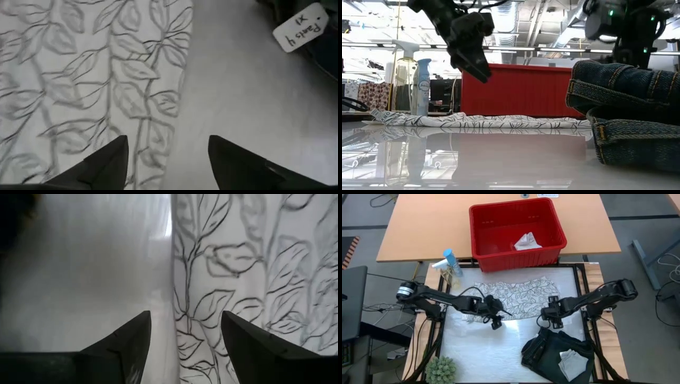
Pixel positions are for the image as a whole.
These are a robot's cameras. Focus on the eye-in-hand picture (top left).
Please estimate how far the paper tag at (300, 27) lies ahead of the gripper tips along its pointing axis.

6.2 inches

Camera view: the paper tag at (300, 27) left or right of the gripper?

right

